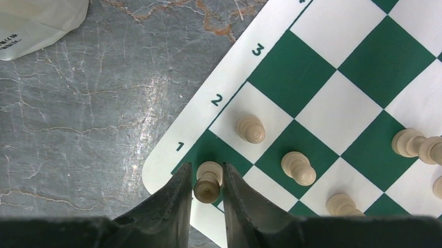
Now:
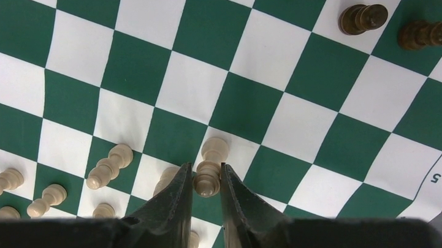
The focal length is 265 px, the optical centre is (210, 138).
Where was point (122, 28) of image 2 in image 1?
out of view
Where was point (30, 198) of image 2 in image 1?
[253, 161]
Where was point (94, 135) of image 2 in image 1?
[386, 111]
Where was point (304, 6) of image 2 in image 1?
out of view
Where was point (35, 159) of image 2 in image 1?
[294, 115]
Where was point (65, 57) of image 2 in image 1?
[412, 15]
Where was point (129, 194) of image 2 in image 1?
[382, 192]
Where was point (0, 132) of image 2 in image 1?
[273, 69]
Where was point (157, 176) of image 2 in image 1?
[430, 181]
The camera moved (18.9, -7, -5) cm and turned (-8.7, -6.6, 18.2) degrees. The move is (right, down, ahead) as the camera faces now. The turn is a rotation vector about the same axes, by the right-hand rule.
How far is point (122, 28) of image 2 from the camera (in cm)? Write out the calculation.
Match in image 1: out of view, so can't triangulate
Depth ≈ 15.9 cm
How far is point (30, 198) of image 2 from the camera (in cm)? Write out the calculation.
Match in image 1: (253, 161)
Lens distortion: small
Corrected for the turn = (253, 161) rotated by (8.7, 6.6, -18.2) degrees = (284, 101)
Shift in x = 284 − 30 = 254 px
Pixels from centre = 284 − 210 = 74 px
Depth = (focal length × move right − pixels from centre × move ahead) / shift = (265 × 18.9 − 74 × (-5)) / 254 = (5008.5 − (-370)) / 254 = 5378.5 / 254 = 21.2 cm
